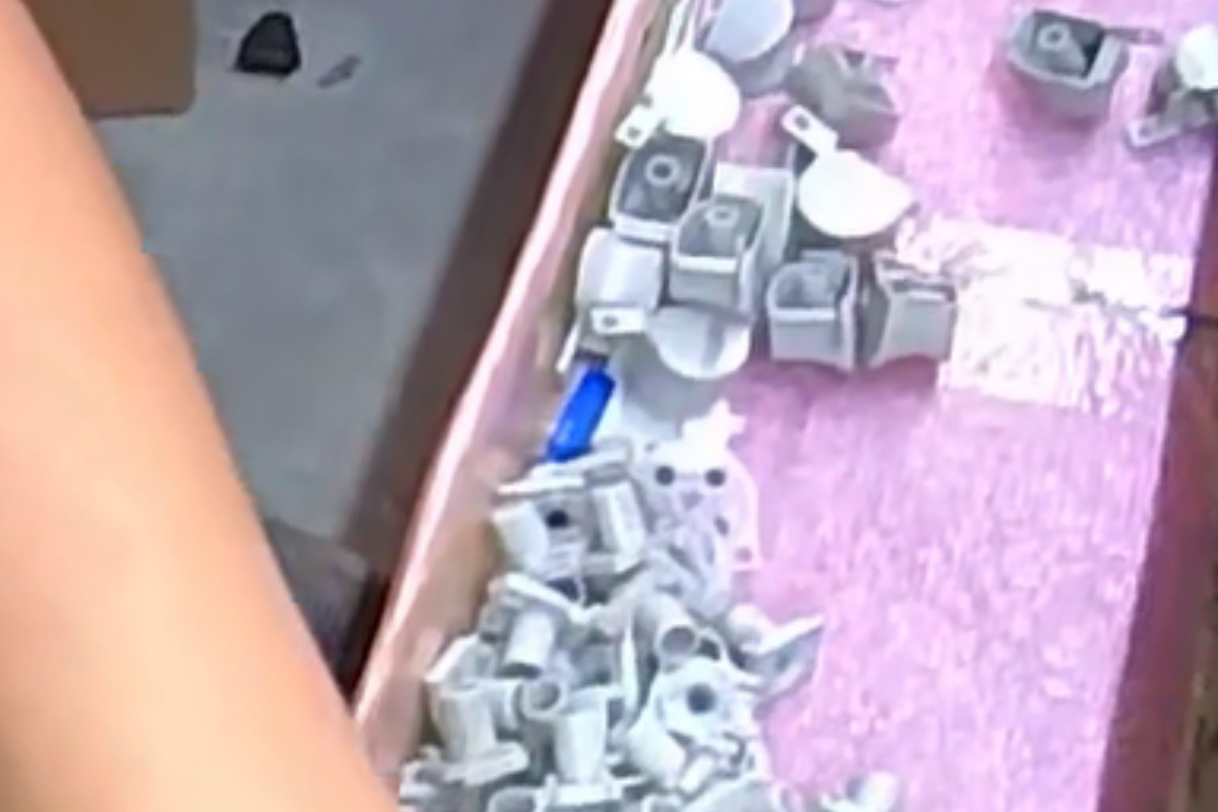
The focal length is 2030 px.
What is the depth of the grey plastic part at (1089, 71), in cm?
48.9
